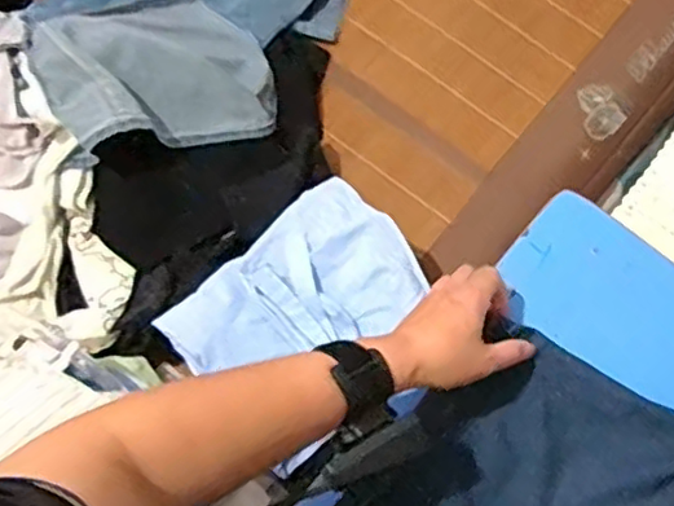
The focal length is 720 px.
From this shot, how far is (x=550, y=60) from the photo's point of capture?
105.0 cm

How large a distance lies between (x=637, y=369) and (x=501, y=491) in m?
0.151

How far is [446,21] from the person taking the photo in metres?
1.107

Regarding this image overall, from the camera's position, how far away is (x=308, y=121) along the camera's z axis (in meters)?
1.094

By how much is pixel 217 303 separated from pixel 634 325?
483mm

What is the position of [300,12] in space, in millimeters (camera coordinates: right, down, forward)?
(-34, -335, 1141)

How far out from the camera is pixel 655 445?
511mm

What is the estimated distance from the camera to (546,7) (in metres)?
1.070

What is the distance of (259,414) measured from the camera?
417 mm

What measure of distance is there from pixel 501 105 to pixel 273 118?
0.315m

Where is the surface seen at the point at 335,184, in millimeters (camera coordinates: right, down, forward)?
(8, -80, 952)

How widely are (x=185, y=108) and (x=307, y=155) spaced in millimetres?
158

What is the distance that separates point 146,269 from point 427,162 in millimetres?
398

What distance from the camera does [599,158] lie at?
1.008 meters

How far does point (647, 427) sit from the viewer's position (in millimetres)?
516

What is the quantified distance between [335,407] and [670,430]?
0.882 feet

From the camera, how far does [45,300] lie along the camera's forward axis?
42.46 inches

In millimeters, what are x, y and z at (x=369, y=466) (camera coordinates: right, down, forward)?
(22, 142, 471)
